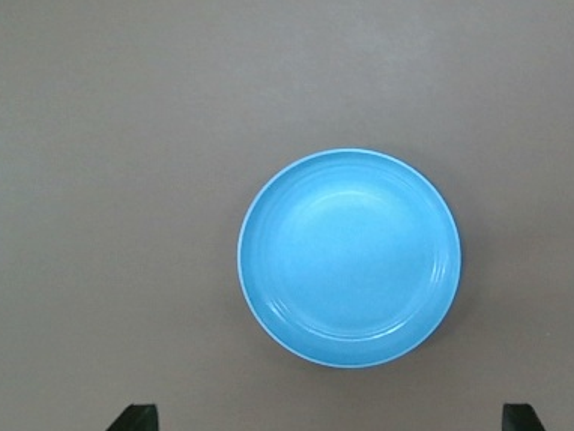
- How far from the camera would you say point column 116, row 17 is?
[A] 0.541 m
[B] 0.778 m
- [A]
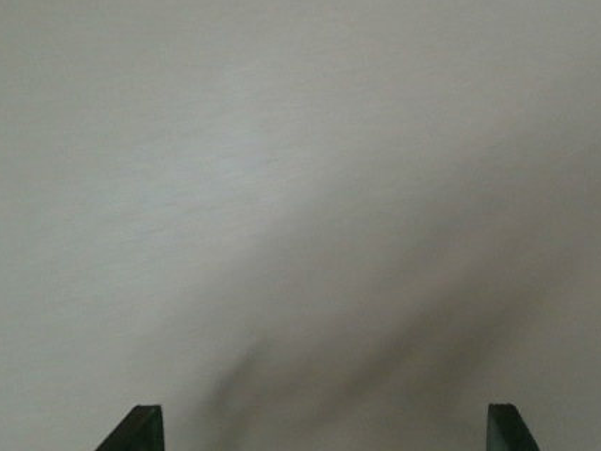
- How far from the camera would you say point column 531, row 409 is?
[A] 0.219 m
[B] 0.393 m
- [A]
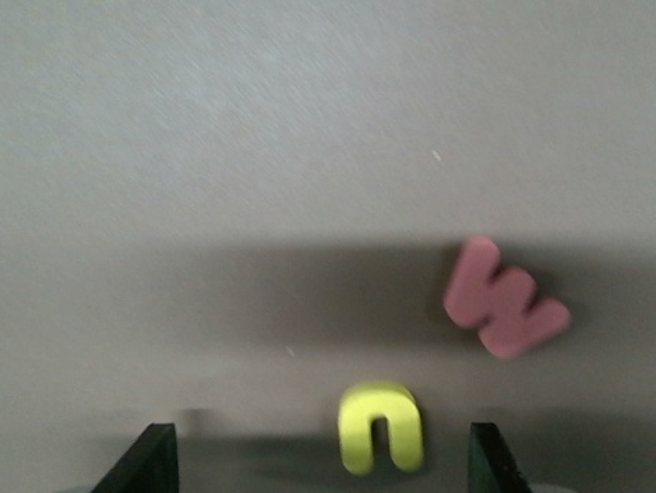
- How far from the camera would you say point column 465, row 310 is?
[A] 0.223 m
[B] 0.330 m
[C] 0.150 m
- [C]
